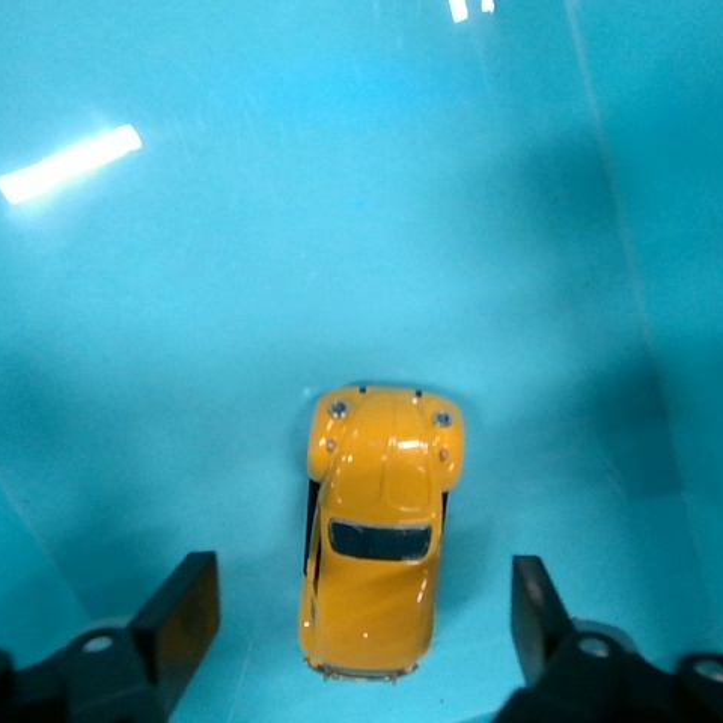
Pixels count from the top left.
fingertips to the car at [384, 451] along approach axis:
0.9 cm
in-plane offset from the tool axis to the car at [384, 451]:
0.4 cm right; 3.4 cm up
